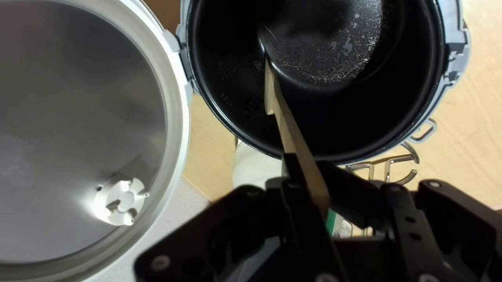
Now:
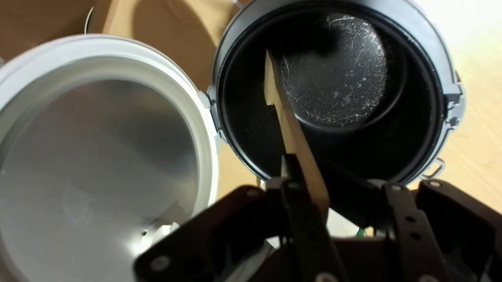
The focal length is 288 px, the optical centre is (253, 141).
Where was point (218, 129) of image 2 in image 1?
[189, 78]
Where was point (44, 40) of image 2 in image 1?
out of view
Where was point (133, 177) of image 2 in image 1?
[84, 125]
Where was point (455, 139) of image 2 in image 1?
[442, 106]
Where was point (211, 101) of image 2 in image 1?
[182, 44]
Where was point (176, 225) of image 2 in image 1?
[139, 182]
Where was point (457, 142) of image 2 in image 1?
[444, 110]
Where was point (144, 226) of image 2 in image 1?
[99, 180]
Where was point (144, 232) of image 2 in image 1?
[99, 188]
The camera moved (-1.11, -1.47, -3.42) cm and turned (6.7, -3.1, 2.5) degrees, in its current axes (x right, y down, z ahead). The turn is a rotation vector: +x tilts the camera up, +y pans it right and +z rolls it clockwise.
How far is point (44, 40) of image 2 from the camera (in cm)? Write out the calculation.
Match in image 1: out of view, so can't triangulate
Depth by eye ≈ 71.5 cm
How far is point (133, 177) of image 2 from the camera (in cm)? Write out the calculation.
Match in image 1: (84, 125)
Lens distortion: small
Without the rotation = (84, 125) rotated by (-6.7, 3.1, -2.5) degrees = (104, 166)
Disparity in x = 104 − 133 = -29 px
Pixels from centre = 104 − 253 = -149 px
Depth = (focal length × move right − pixels from centre × move ahead) ÷ disparity = (288 × (-1.11) − (-149) × (-3.42)) ÷ (-29) = (-319.68 − 509.58) ÷ (-29) = -829.26 ÷ (-29) = 28.6 cm
